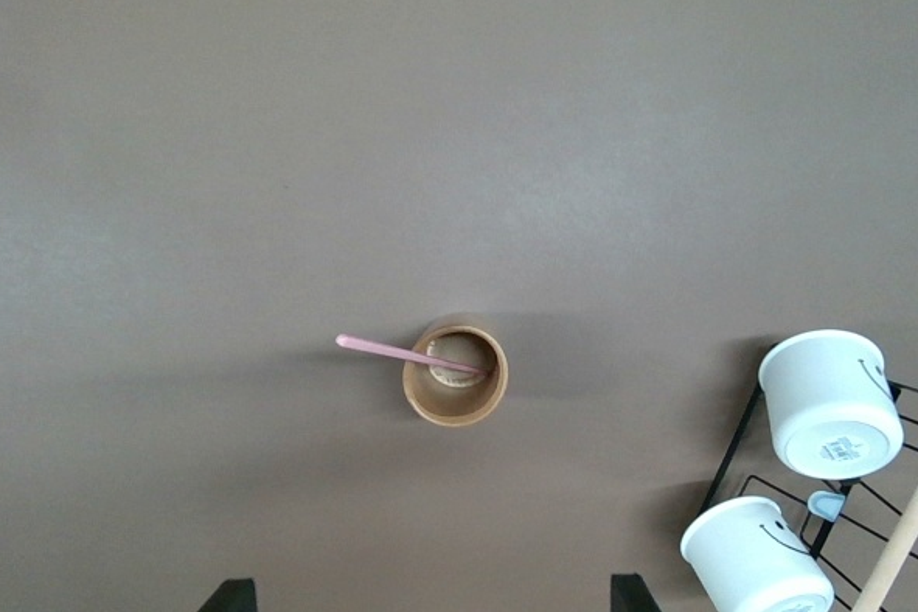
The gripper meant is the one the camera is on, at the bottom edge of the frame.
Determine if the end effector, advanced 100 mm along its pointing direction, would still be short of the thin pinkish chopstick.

Yes

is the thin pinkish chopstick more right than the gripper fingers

No

